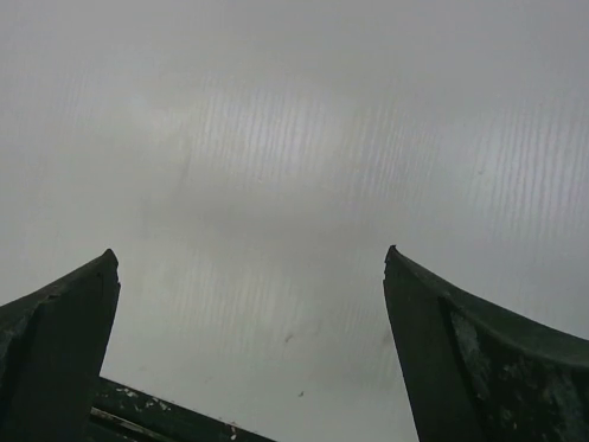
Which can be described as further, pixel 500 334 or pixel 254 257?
pixel 254 257

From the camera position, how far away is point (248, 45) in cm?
30.6

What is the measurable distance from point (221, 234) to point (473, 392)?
0.241 m

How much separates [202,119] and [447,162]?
162 millimetres

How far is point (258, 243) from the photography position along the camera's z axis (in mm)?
307

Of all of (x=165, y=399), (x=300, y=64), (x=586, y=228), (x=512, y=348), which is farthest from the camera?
(x=165, y=399)

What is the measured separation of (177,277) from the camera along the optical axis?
32.2 centimetres

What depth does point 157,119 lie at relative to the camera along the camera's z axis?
12.72 inches

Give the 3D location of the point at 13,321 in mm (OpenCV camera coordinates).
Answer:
(-56, 20, 90)

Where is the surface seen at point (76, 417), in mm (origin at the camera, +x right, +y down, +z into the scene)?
(-54, 49, 114)

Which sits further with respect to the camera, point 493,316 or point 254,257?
point 254,257

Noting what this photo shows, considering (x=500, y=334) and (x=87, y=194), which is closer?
(x=500, y=334)

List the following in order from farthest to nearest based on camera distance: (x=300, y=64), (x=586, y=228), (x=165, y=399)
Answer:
1. (x=165, y=399)
2. (x=300, y=64)
3. (x=586, y=228)

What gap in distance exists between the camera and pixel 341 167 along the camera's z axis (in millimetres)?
293

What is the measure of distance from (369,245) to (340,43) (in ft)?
0.422

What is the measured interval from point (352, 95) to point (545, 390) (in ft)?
0.811

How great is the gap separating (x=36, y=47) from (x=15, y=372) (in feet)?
1.123

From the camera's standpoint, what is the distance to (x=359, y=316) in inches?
11.54

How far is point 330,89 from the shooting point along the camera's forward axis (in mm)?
294

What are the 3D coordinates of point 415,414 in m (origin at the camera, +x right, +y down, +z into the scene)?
(0.031, 0.050, 0.123)

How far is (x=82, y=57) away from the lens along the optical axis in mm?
337

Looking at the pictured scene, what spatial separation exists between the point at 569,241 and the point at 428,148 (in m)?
0.092

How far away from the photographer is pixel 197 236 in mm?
318
